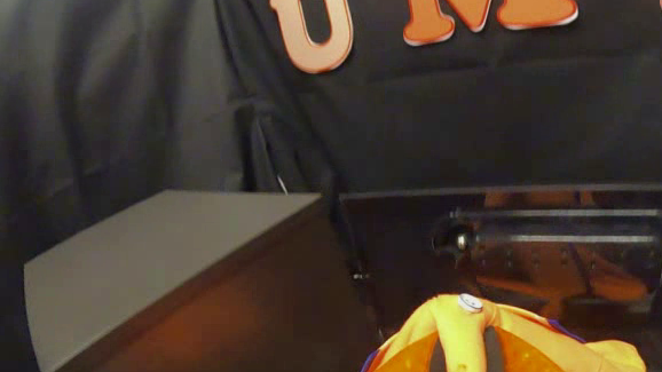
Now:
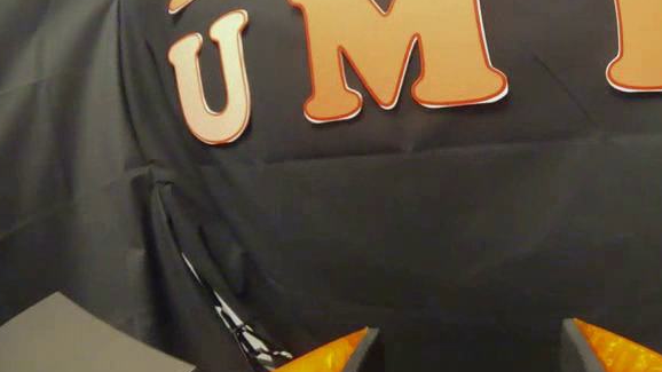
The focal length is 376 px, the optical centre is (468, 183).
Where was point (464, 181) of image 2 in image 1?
[543, 91]
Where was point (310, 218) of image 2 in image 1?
[407, 130]
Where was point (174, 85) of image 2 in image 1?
[276, 26]
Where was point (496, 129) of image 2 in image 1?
[569, 47]
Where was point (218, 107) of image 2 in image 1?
[321, 39]
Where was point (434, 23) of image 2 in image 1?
out of view
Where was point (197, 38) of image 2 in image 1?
out of view
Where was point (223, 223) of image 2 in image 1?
[322, 145]
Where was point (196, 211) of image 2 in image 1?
[295, 136]
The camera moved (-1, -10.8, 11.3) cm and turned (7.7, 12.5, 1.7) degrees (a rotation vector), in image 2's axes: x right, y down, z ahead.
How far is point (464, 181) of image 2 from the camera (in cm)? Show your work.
Match in image 1: (543, 91)
Lens distortion: too large to triangulate
Depth by eye ≈ 63.4 cm
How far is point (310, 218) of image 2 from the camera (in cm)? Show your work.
Match in image 1: (407, 130)
Lens distortion: too large to triangulate
Depth by eye ≈ 74.4 cm
